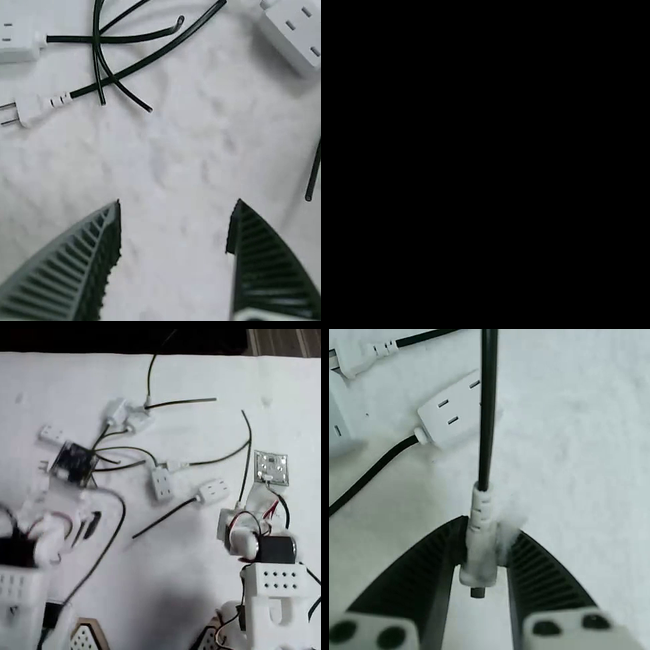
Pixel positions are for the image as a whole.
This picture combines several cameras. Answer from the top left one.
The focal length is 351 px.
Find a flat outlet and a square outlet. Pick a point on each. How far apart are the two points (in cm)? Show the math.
Flat outlet: pixel (1, 43), depth ≈ 25.2 cm
Square outlet: pixel (302, 33), depth ≈ 21.0 cm
Gap in the image plane ≈ 19.5 cm
Depth gap = 25.2 − 21.0 = 4.2 cm
Total distance = √(gap in the image plane² + depth gap²) = √(19.5² + 4.2²) = 19.9 cm
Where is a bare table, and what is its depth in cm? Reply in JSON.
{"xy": [204, 156], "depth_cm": 22.8}
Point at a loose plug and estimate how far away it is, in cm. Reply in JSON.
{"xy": [25, 110], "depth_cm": 24.8}
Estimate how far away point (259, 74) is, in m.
0.23
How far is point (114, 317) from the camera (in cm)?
22.0
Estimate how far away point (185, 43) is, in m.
0.25
